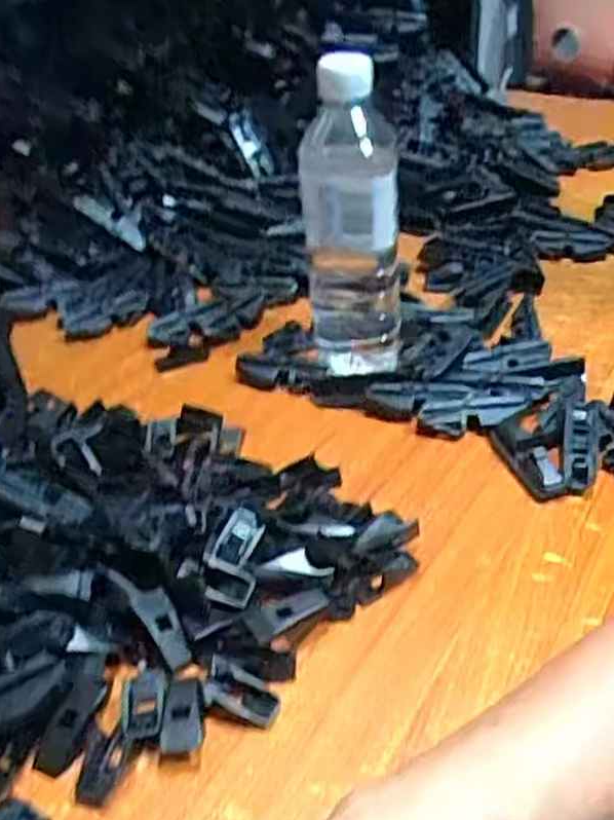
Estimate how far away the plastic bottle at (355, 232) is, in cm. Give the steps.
Endpoints: (343, 50), (355, 374)
Physical size ≈ 22.0 cm
Size in the image = sqrt((355 - 343)^2 + (374 - 50)^2) = 324 px
Focal length ≈ 810 px
Distance from the camera = focal length * physical size / size in the image = 810 * 22.0 / 324 = 55.0 cm
